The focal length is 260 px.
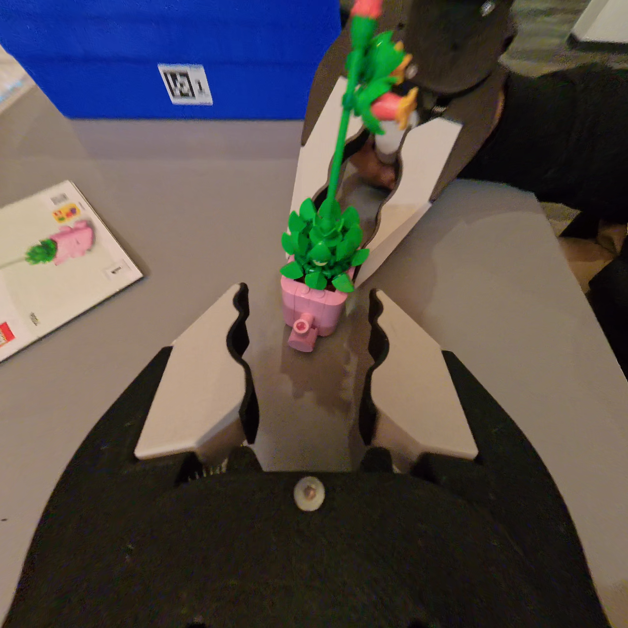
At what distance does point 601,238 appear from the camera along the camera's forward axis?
0.289m

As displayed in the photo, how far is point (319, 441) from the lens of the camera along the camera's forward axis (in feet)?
0.495

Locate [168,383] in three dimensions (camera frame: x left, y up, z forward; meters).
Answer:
(0.043, -0.020, 0.078)

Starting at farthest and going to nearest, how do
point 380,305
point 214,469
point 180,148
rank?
point 180,148 > point 380,305 > point 214,469

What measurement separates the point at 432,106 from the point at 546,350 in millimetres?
171

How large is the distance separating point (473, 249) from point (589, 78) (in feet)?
0.530

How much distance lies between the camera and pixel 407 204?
145mm

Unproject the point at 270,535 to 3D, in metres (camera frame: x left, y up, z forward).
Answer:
(0.007, -0.038, 0.045)

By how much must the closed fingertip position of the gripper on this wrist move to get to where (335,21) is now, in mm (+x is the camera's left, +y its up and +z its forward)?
(-17, 224, 62)

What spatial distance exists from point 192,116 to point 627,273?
0.417 metres

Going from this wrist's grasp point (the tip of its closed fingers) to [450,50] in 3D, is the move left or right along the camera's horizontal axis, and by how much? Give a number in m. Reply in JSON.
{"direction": "right", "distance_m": 0.068}

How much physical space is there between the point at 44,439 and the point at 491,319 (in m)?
0.288

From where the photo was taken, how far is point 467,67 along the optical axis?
0.131m

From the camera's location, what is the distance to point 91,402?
0.155 meters

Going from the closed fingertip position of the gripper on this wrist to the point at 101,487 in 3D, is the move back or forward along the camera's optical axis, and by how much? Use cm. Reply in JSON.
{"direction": "back", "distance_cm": 9.8}

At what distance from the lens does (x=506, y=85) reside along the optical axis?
0.650 feet

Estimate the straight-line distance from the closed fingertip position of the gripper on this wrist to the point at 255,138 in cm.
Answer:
21.3

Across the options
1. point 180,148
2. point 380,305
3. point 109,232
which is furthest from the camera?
point 180,148

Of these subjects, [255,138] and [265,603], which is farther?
[255,138]

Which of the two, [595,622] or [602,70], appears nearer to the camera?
[595,622]

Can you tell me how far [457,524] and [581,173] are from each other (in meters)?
0.329

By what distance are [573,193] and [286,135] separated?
0.286 meters

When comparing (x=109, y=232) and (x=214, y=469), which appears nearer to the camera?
(x=214, y=469)

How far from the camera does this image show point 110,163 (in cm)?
24.6

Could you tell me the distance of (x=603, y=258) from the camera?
272 mm

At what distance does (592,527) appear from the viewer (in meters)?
0.138

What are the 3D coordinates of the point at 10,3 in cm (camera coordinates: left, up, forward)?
(22.2, 22.8, 19.3)
